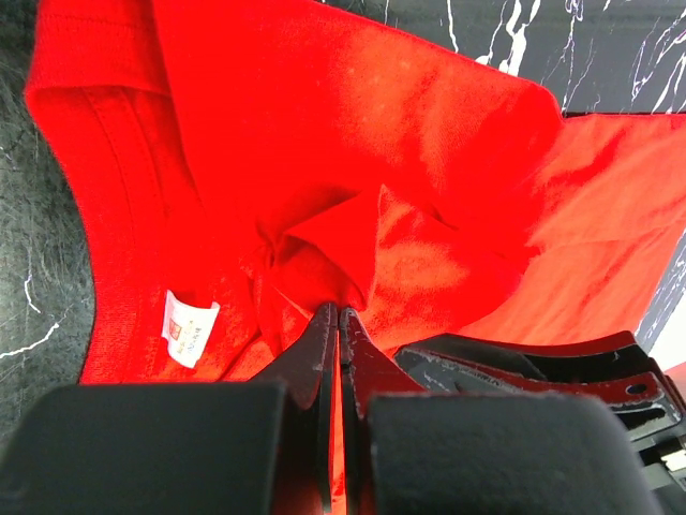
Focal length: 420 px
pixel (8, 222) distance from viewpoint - 0.132 meters
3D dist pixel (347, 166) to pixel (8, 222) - 0.126 meters
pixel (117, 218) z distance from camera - 0.148 meters
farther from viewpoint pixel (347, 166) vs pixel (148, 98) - pixel (347, 166)
